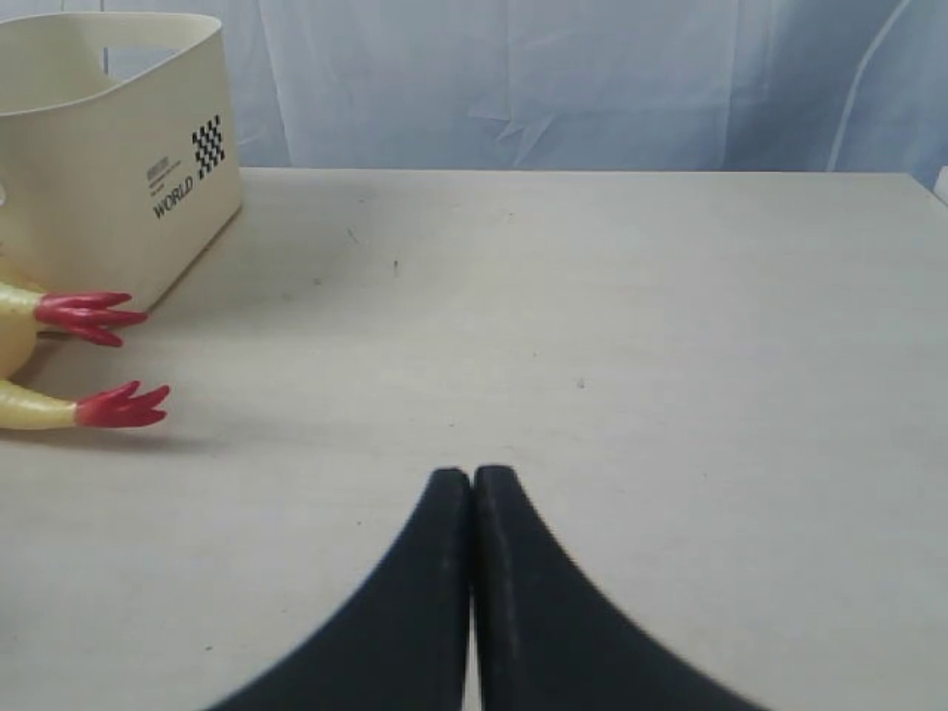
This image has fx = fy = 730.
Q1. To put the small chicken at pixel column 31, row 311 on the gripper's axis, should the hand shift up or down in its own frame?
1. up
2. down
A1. 2. down

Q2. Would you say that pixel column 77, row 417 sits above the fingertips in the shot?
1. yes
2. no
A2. 1. yes

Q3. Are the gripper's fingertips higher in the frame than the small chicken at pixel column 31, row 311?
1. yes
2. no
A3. 2. no

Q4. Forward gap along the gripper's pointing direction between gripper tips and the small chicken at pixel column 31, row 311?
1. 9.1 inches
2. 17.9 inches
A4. 1. 9.1 inches

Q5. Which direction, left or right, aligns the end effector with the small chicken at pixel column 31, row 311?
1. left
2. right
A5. 1. left

